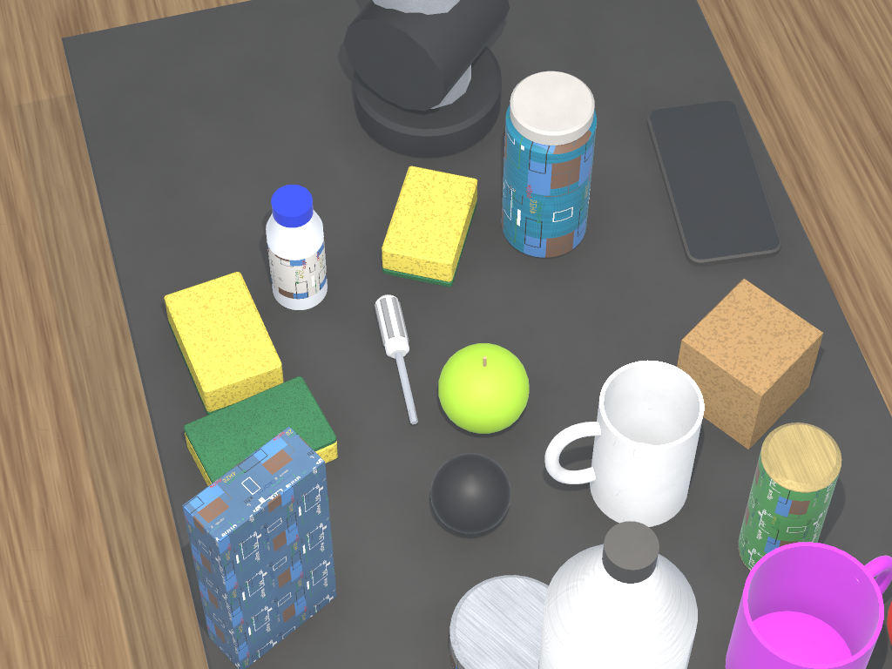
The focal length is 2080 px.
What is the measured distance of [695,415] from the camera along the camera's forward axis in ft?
4.725

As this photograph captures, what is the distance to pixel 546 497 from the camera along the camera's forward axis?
1503mm

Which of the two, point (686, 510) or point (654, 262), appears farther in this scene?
point (654, 262)

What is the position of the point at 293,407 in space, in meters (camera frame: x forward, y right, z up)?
(1.512, -0.110, -0.053)

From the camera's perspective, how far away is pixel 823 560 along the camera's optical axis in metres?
1.382

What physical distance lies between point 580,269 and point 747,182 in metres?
0.157

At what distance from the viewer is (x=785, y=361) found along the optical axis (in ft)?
4.858

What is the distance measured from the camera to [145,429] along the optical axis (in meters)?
2.328

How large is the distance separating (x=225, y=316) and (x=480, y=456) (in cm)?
22.8

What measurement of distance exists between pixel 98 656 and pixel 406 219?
783 mm

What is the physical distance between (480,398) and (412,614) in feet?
0.528

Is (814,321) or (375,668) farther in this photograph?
(814,321)

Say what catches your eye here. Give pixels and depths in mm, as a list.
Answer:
- ball [470,493]: 1444 mm

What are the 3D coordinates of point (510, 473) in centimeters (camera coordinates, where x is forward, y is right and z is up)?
(151.5, 4.7, -10.1)

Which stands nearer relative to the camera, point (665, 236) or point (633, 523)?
point (633, 523)

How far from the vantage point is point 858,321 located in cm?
241.3

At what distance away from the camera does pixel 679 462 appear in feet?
4.683

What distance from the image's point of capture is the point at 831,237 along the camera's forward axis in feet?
8.142
